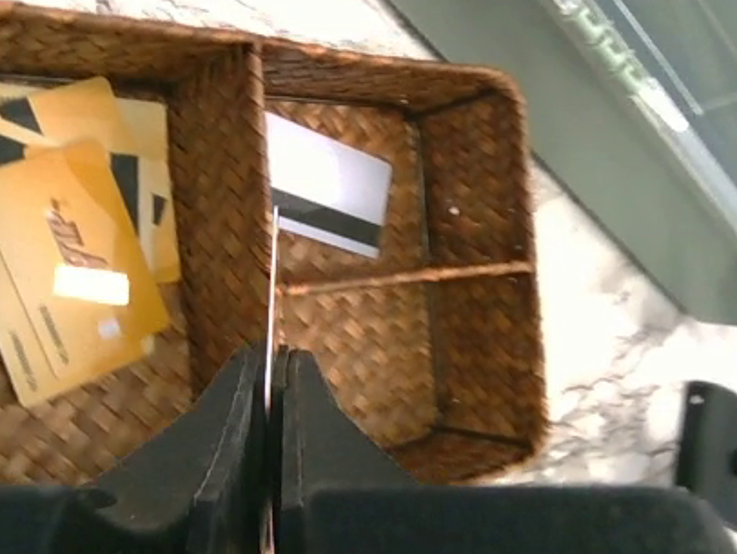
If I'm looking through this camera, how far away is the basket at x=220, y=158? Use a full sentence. Measured from the camera, the basket at x=220, y=158 is 28.1 cm away.
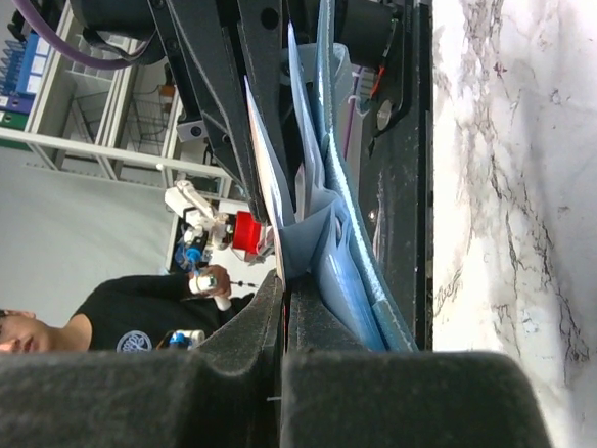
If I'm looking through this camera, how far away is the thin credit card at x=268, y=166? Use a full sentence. Measured from the camera, the thin credit card at x=268, y=166 is 13.6 cm away.
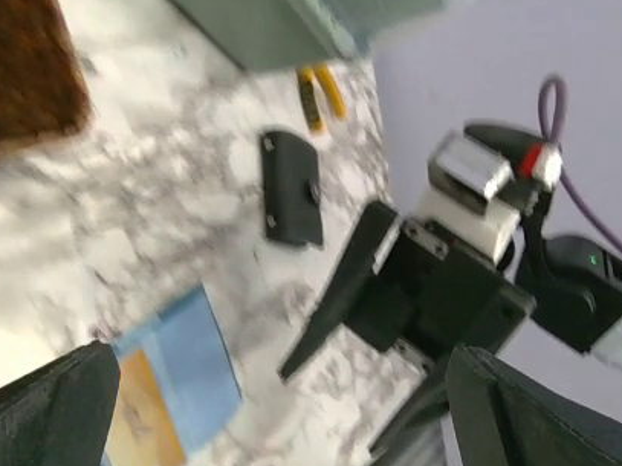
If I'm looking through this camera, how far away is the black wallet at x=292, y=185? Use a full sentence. Measured from the camera, the black wallet at x=292, y=185 is 56.6 cm away.
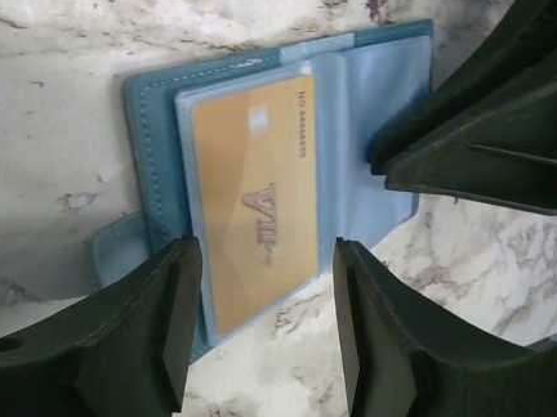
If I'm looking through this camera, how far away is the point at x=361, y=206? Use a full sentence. Measured from the camera, the point at x=361, y=206 is 22.5 cm away.
